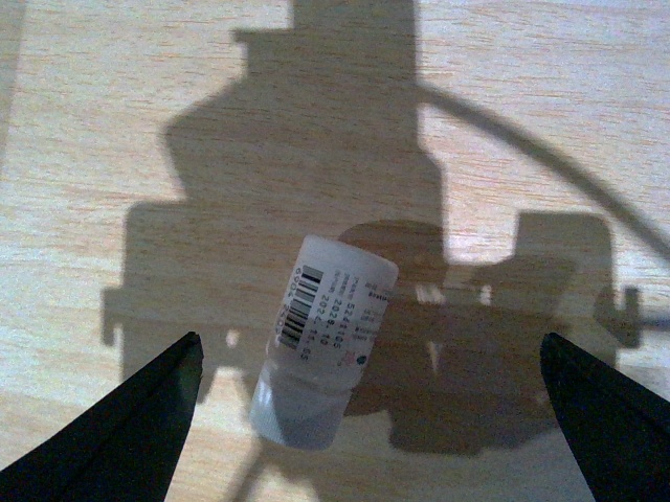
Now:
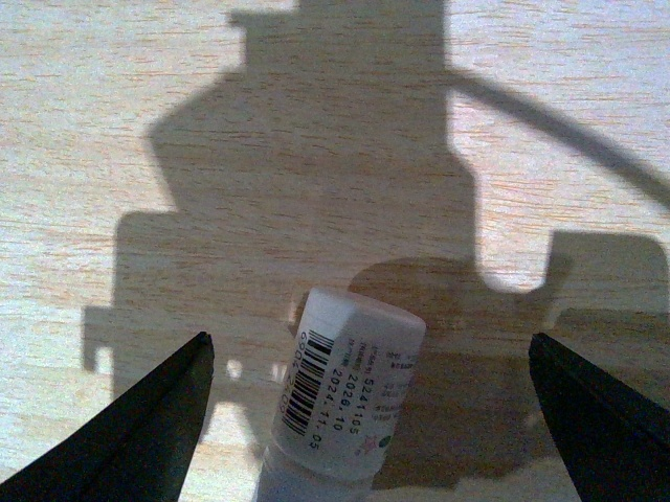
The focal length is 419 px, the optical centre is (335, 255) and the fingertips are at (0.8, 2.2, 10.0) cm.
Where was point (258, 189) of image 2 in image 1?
[261, 158]
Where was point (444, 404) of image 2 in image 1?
[414, 341]
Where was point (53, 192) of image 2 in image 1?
[79, 155]
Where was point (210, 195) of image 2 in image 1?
[220, 161]
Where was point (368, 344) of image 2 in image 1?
[351, 275]
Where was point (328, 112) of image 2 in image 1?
[324, 95]
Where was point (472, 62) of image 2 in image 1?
[445, 60]
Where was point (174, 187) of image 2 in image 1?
[187, 154]
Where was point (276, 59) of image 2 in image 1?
[281, 49]
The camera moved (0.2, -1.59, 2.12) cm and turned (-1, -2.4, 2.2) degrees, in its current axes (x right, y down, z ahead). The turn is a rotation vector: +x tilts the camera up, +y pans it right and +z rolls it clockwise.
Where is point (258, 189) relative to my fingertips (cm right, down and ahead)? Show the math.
Match in image 1: (261, 158)
Lens distortion: small
Corrected for the turn = (261, 158) rotated by (1, 2.4, -2.2) degrees = (275, 154)
Shift in y = 154 − 189 = -35 px
Pixels from centre = 154 − 255 = -101 px
Depth = (focal length × move down − pixels from centre × move ahead) / shift = (419 × (-1.59) − (-101) × 2.12) / (-35) = (-666.21 − (-214.12)) / (-35) = -452.09 / (-35) = 12.9 cm
Right of the camera = (x − centre x) × depth / focal length = (258 − 335) × 12.9 / 419 = -2.4 cm
Down from the camera = (y − centre y) × depth / focal length = (189 − 255) × 12.9 / 419 = -2.0 cm
From the fingertips = (right, down, depth) − fingertips = (-2.4, -2.0, 12.9) − (0.8, 2.2, 10.0) = (-3.2, -4.2, 2.9) cm
Between the fingers? no
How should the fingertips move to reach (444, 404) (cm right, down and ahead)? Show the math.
Match in image 1: (414, 341)
Lens distortion: small
Corrected for the turn = (414, 341) rotated by (1, 2.4, -2.2) degrees = (435, 331)
Shift in y = 331 − 404 = -73 px
Pixels from centre = 331 − 255 = 76 px
Depth = (focal length × move down − pixels from centre × move ahead) / shift = (419 × (-1.59) − 76 × 2.12) / (-73) = (-666.21 − 161.12) / (-73) = -827.33 / (-73) = 11.3 cm
Right of the camera = (x − centre x) × depth / focal length = (444 − 335) × 11.3 / 419 = 2.9 cm
Down from the camera = (y − centre y) × depth / focal length = (404 − 255) × 11.3 / 419 = 4.0 cm
From the fingertips = (right, down, depth) − fingertips = (2.9, 4.0, 11.3) − (0.8, 2.2, 10.0) = (2.1, 1.8, 1.3) cm
Between the fingers? no
